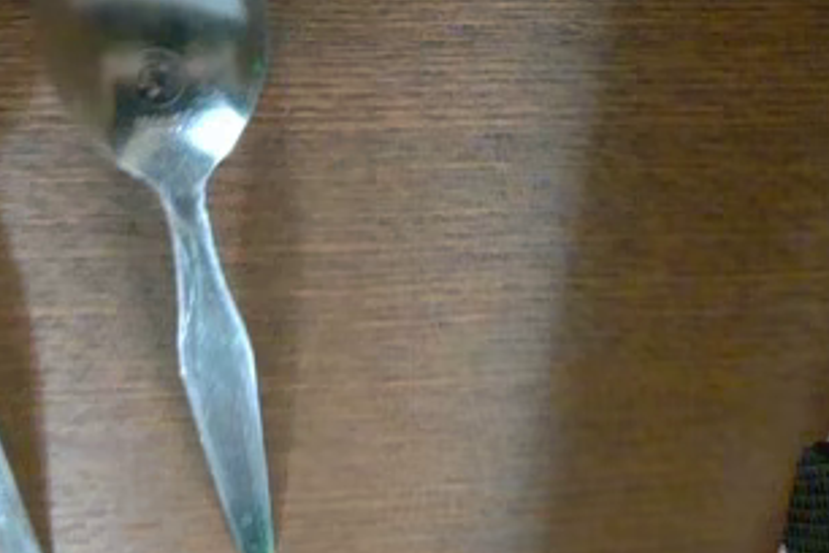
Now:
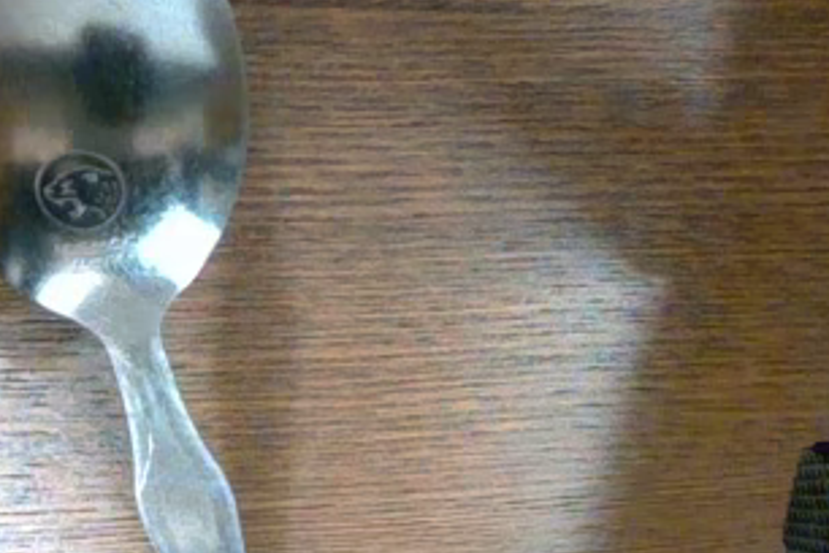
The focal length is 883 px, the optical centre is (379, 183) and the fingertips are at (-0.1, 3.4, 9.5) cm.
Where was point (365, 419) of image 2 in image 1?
[356, 306]
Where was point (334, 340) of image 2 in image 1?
[331, 235]
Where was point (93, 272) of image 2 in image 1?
[160, 139]
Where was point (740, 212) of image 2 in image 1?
[637, 132]
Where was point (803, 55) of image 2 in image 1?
[669, 6]
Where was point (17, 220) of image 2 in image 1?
[106, 112]
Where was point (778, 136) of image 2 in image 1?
[659, 70]
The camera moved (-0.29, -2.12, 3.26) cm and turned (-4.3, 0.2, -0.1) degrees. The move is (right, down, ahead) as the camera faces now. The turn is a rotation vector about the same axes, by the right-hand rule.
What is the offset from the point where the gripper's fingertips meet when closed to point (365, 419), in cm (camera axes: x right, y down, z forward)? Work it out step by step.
Same point in image 1: (356, 306)
Lens distortion: small
Without the rotation = (356, 306) rotated by (4.3, -0.2, 0.1) degrees = (353, 239)
Disparity in y = 239 - 419 = -180 px
Pixels from centre = 239 - 183 = 56 px
Depth = (focal length * move down - pixels from centre * move ahead) / disparity = (883 * (-2.12) - 56 * 3.26) / (-180) = (-1871.96 - 182.56) / (-180) = -2054.52 / (-180) = 11.4 cm
Right of the camera = (x - centre x) * depth / focal length = (365 - 379) * 11.4 / 883 = -0.2 cm
Down from the camera = (y - centre y) * depth / focal length = (419 - 183) * 11.4 / 883 = 3.0 cm
From the fingertips = (right, down, depth) - fingertips = (-0.2, 3.0, 11.4) - (-0.1, 3.4, 9.5) = (-0.1, -0.4, 1.9) cm
If I closed now, would that point be between the fingertips? no
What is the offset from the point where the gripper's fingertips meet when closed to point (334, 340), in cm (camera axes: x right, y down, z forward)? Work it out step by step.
Same point in image 1: (331, 235)
Lens distortion: small
Without the rotation = (331, 235) rotated by (4.3, -0.2, 0.1) degrees = (328, 169)
Disparity in y = 169 - 340 = -171 px
Pixels from centre = 169 - 183 = -14 px
Depth = (focal length * move down - pixels from centre * move ahead) / disparity = (883 * (-2.12) - (-14) * 3.26) / (-171) = (-1871.96 - (-45.64)) / (-171) = -1826.32 / (-171) = 10.7 cm
Right of the camera = (x - centre x) * depth / focal length = (334 - 379) * 10.7 / 883 = -0.5 cm
Down from the camera = (y - centre y) * depth / focal length = (340 - 183) * 10.7 / 883 = 1.9 cm
From the fingertips = (right, down, depth) - fingertips = (-0.5, 1.9, 10.7) - (-0.1, 3.4, 9.5) = (-0.4, -1.5, 1.2) cm
If I closed now, would that point be between the fingertips? no
